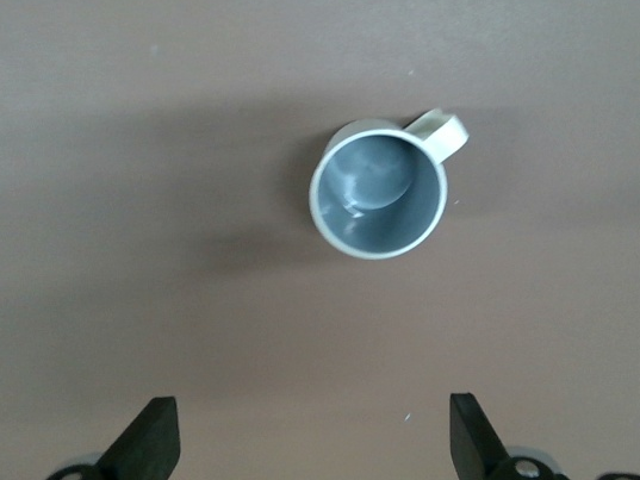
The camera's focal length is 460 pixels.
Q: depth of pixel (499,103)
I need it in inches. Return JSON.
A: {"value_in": 13.6}
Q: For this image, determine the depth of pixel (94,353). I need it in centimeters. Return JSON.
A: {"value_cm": 45.0}
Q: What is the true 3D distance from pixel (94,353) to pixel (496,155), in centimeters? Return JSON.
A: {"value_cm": 40.6}
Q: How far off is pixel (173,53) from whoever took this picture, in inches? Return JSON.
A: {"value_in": 13.7}
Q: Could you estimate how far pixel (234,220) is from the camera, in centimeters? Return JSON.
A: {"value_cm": 39.4}
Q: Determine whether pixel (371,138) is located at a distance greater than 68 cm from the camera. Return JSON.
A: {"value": false}
